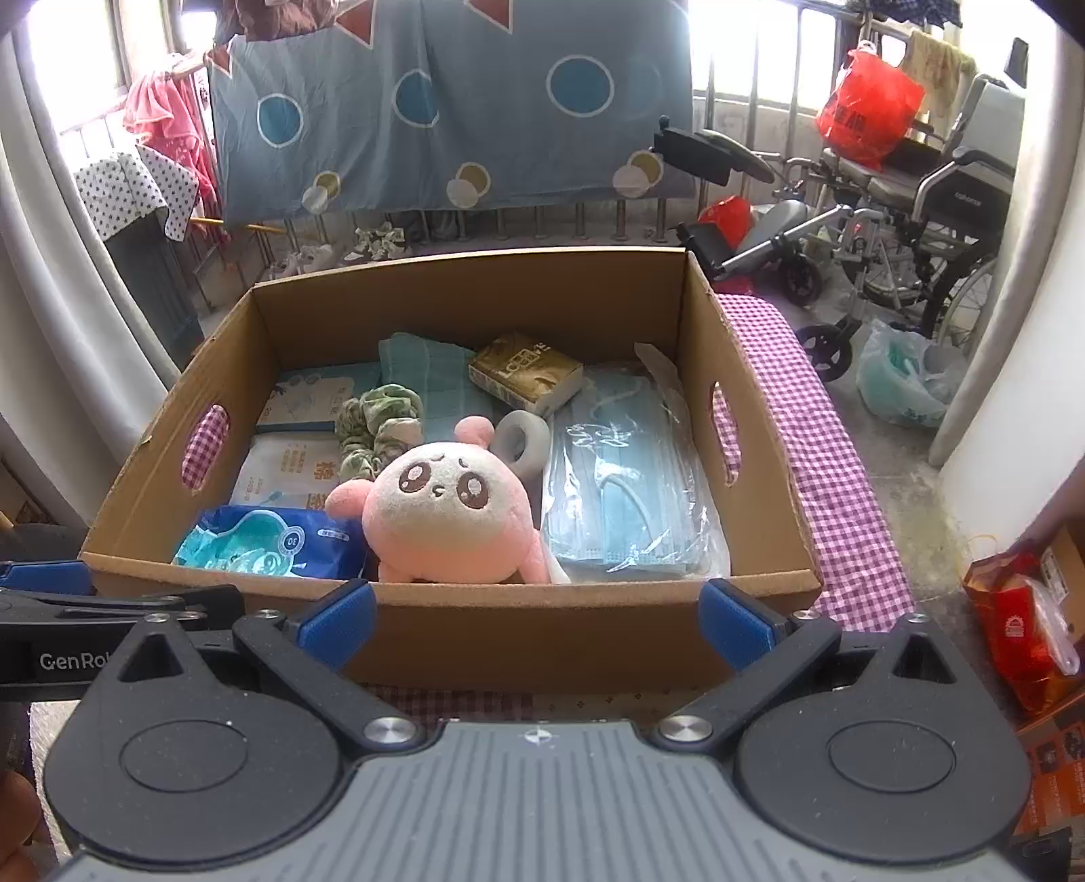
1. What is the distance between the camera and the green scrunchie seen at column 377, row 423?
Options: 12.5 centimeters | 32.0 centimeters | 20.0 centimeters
32.0 centimeters
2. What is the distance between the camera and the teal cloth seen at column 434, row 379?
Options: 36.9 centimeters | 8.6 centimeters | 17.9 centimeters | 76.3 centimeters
36.9 centimeters
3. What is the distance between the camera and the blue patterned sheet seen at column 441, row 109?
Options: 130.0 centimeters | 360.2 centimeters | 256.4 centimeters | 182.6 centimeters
130.0 centimeters
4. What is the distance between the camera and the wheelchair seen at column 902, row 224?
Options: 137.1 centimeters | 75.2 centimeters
75.2 centimeters
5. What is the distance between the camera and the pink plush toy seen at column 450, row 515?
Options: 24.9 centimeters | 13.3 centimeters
24.9 centimeters
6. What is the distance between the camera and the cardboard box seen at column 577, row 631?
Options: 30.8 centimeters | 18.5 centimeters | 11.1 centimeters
18.5 centimeters
